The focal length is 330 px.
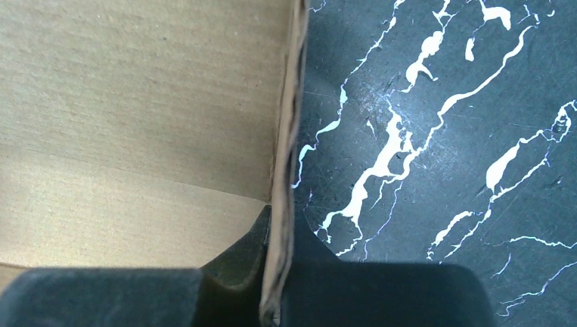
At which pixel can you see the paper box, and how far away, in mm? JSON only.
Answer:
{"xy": [130, 102], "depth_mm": 183}

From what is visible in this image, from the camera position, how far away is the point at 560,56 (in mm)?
161

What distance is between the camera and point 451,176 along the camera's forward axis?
0.574ft

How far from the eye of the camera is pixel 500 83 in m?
0.166

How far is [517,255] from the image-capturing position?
0.579ft

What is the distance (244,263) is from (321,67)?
0.410 ft

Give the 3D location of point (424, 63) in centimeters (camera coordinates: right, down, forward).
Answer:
(7.1, -5.2, 16.9)

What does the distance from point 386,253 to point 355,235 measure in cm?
2.1

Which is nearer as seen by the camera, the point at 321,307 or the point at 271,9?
the point at 321,307

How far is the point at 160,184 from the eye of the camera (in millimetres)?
188

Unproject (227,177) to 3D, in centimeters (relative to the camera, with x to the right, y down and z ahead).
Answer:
(-3.4, 0.8, 18.4)

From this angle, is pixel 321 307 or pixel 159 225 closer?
pixel 321 307

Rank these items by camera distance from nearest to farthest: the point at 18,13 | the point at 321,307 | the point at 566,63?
1. the point at 321,307
2. the point at 566,63
3. the point at 18,13

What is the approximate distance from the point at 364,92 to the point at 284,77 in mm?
43

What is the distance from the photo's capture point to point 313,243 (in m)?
0.095

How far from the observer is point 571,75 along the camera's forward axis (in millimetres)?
162

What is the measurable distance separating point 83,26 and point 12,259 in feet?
0.498

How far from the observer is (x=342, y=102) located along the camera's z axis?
17.7 centimetres
